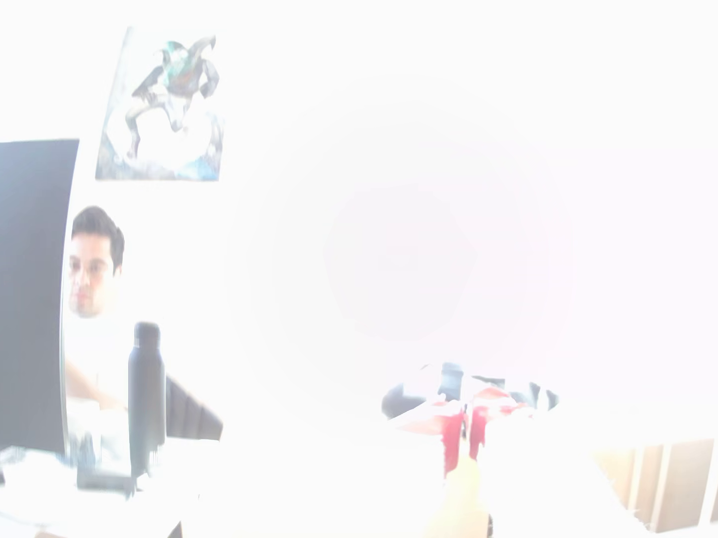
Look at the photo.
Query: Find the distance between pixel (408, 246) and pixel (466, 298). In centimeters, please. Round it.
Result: 12
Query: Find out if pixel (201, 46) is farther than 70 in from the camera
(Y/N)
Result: N
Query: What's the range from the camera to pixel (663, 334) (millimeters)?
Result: 959
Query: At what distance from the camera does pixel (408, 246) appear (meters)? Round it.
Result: 0.94
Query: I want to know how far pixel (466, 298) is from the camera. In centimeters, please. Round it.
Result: 94
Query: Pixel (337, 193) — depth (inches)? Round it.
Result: 37
